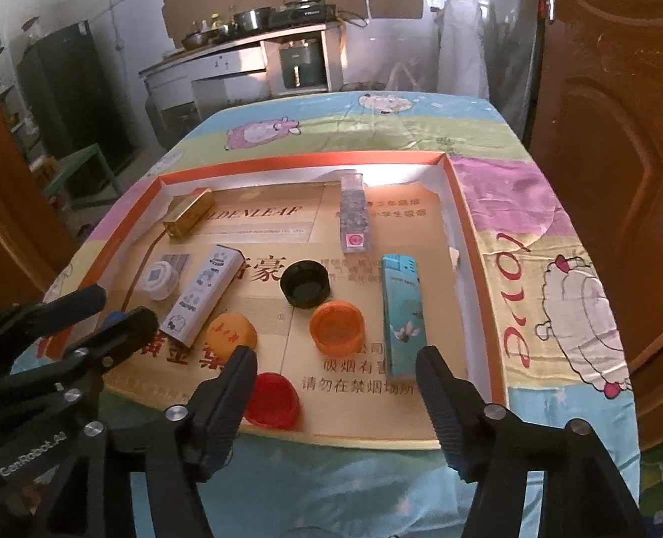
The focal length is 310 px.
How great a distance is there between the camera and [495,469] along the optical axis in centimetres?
5.1

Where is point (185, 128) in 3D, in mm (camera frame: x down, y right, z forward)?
(-947, -984, 1752)

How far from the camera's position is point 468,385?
8.4cm

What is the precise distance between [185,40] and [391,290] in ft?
6.746

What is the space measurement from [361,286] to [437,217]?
0.088m

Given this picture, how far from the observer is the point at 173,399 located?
159mm

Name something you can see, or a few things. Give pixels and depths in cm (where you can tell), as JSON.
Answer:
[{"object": "yellow cap", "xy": [232, 336], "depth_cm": 17.1}, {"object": "red cap", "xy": [272, 401], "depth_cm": 14.3}, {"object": "blue lighter", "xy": [403, 316], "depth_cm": 16.5}, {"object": "clear patterned box", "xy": [354, 216]}, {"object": "orange cap", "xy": [337, 328], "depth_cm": 17.1}, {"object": "black cap", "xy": [305, 285], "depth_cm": 19.2}]

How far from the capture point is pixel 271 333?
0.182 metres

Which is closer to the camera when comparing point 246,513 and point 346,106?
point 246,513

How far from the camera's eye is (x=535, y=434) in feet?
0.198

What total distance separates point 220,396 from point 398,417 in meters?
0.097

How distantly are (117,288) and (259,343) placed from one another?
155mm

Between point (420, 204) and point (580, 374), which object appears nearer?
point (580, 374)

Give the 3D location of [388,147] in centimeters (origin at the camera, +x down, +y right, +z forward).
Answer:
(-13.8, 6.5, 32.7)

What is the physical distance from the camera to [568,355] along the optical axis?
14.3 centimetres

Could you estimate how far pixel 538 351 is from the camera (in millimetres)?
150

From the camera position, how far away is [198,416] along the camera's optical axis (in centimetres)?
7.1
